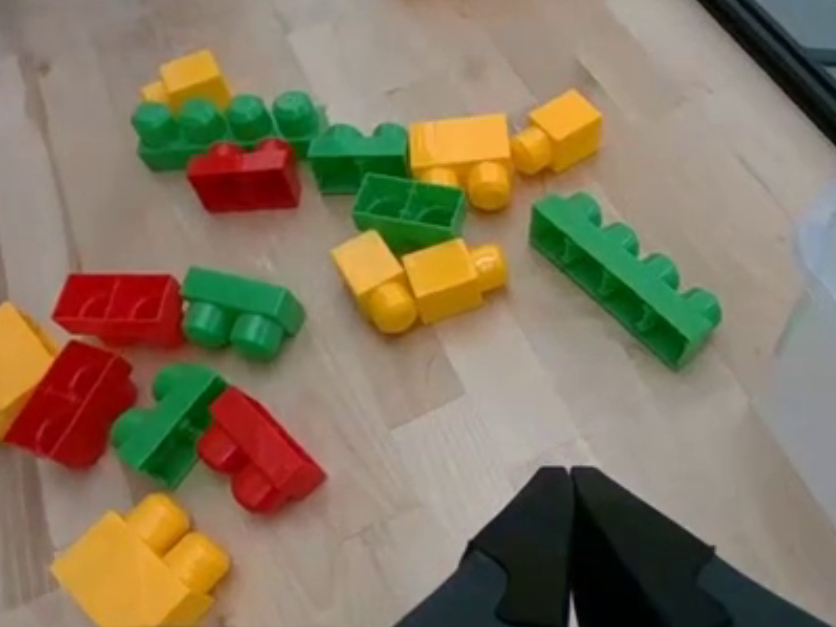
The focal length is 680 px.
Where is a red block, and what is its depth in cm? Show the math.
Location: (250, 449)
Endpoints: (212, 413), (292, 499)
Size in pixels = √((292 - 212)² + (499 - 413)²) = 117 px
Physical size ≈ 6.4 cm
Distance from the camera = focal length · physical size / size in pixels = 680 · 6.4 / 117 = 37.2 cm
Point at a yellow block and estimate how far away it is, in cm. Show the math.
Location: (139, 573)
Endpoints: (97, 524), (195, 622)
Size in pixels = √((195 - 97)² + (622 - 524)²) = 139 px
Physical size ≈ 6.8 cm
Distance from the camera = focal length · physical size / size in pixels = 680 · 6.8 / 139 = 33.3 cm
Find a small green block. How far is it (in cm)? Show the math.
Location: (154, 439)
Endpoints: (138, 471), (199, 365)
Size in pixels = √((199 - 138)² + (471 - 365)²) = 122 px
Physical size ≈ 6.2 cm
Distance from the camera = focal length · physical size / size in pixels = 680 · 6.2 / 122 = 34.6 cm
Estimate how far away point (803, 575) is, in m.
0.336
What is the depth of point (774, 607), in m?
0.062
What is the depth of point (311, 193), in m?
0.456
